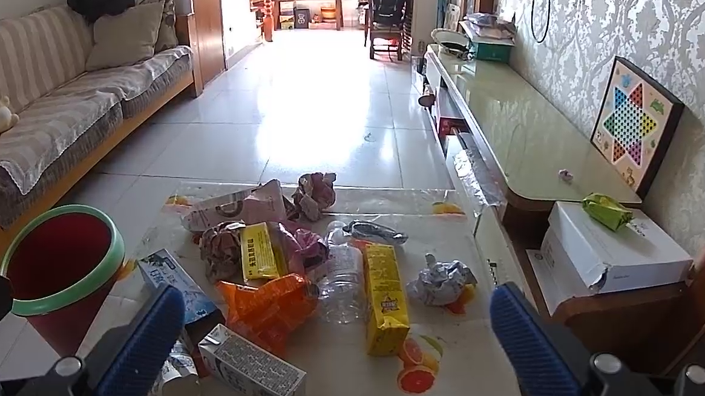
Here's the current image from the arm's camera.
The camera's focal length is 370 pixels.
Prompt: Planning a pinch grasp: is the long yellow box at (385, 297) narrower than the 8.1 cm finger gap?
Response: yes

